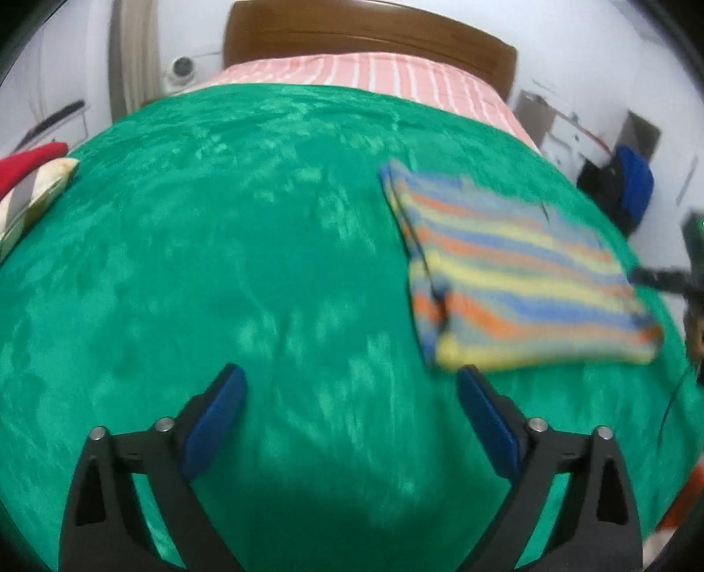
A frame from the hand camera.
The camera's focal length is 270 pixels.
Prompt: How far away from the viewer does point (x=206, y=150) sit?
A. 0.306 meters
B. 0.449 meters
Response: A

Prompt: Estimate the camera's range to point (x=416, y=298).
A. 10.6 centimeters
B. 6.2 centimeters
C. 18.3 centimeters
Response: C

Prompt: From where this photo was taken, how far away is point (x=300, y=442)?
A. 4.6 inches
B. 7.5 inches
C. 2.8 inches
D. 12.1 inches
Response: A

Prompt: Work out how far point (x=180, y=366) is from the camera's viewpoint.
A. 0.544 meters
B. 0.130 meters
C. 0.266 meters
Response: B

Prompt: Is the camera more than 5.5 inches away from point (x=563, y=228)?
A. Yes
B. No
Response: A

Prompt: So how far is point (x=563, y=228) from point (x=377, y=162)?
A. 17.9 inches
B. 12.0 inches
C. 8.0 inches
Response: B

